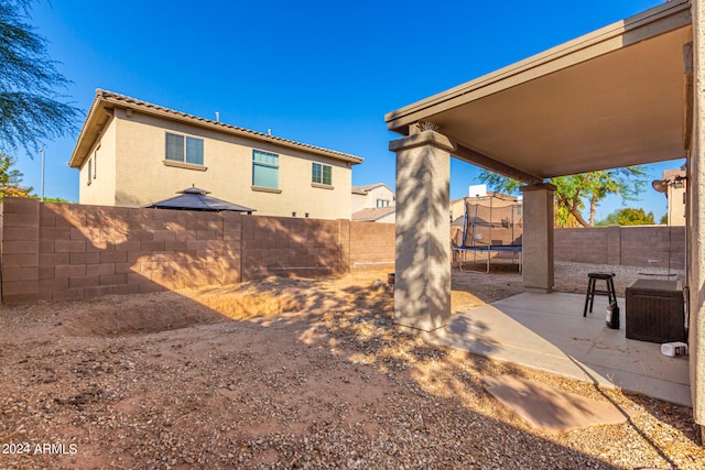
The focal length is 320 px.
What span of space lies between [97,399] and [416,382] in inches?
84.7

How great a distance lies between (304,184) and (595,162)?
888cm

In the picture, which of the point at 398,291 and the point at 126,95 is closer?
the point at 398,291

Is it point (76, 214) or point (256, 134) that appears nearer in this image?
point (76, 214)

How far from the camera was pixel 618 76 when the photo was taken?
248 cm

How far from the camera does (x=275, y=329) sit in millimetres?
3723

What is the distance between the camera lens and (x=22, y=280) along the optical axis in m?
4.25

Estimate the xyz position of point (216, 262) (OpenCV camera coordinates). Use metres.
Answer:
(-2.64, 0.53, 6.16)

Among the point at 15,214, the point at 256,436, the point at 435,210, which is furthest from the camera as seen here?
the point at 15,214

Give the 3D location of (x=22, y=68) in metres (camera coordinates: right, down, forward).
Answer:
(-5.01, -2.53, 4.83)

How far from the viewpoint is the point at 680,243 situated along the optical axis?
9008mm

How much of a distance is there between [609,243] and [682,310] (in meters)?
9.04

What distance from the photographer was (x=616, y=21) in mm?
2152

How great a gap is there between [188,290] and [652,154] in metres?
7.66

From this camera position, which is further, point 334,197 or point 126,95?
point 334,197

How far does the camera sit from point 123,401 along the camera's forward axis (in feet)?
6.64

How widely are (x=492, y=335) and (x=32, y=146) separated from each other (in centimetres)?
744

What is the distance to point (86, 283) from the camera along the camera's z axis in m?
4.79

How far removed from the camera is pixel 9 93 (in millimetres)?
4789

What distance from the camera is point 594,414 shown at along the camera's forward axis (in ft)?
6.43

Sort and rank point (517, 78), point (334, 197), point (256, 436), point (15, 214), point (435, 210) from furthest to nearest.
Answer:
1. point (334, 197)
2. point (15, 214)
3. point (435, 210)
4. point (517, 78)
5. point (256, 436)

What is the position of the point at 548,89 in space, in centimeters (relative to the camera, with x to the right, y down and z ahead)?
(166, -124, 270)

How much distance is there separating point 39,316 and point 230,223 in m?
3.10
